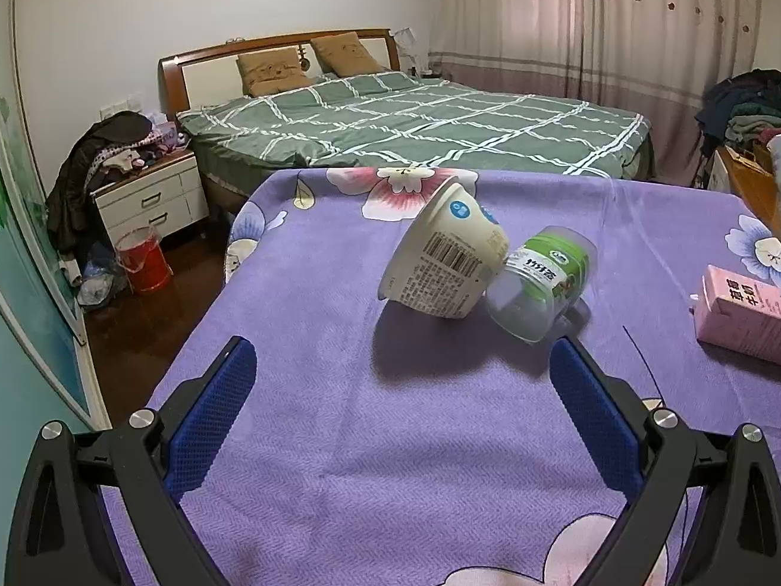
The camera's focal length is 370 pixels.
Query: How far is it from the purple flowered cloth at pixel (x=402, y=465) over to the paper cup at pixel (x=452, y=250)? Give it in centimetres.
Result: 11.4 cm
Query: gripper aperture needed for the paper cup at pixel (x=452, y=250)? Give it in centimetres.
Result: 5.5 cm
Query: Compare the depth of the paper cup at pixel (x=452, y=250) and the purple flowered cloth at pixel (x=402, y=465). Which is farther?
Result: the paper cup
